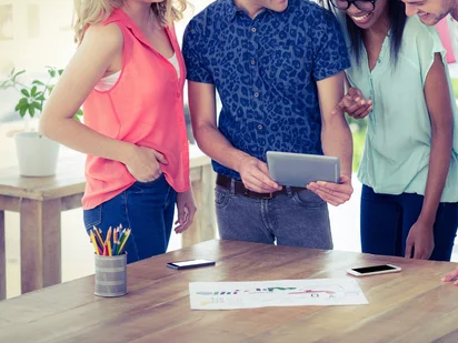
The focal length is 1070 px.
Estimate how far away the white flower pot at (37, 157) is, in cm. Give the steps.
Edge pixels: (16, 153), (59, 153)
Physical size ≈ 15.8 cm
Size in the image = 59 − 16 = 43 px
Depth = focal length × physical size ÷ size in the image = 1070 × 15.8 ÷ 43 = 393.2 cm
